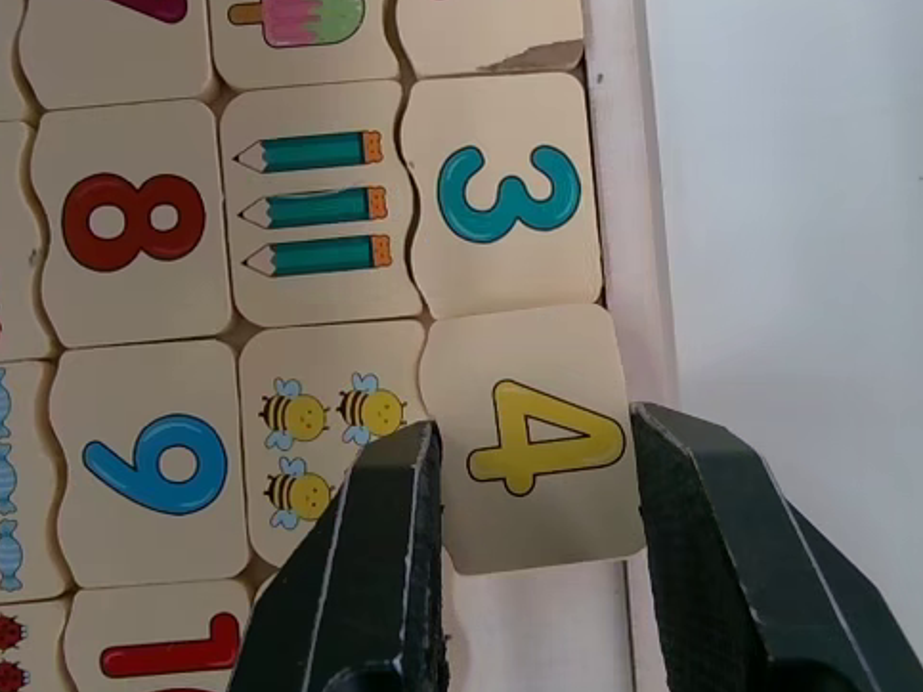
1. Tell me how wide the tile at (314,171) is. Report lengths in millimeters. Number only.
27
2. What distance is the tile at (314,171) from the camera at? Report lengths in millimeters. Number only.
110
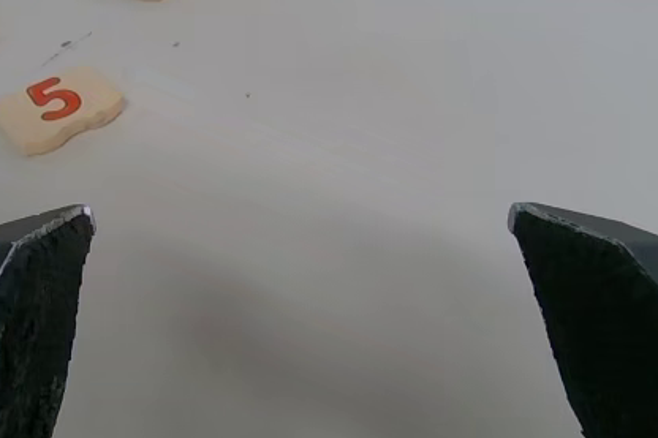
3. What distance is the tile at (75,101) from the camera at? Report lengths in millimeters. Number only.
193
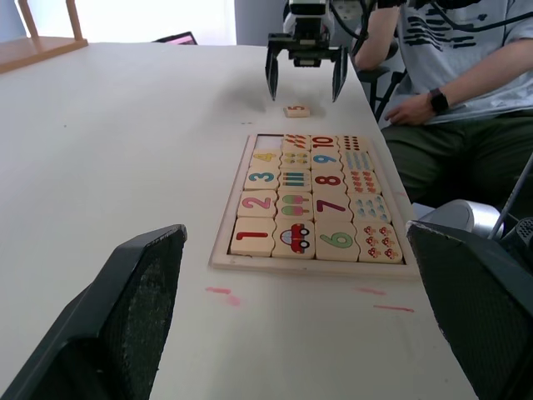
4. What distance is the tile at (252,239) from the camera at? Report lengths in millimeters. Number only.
224
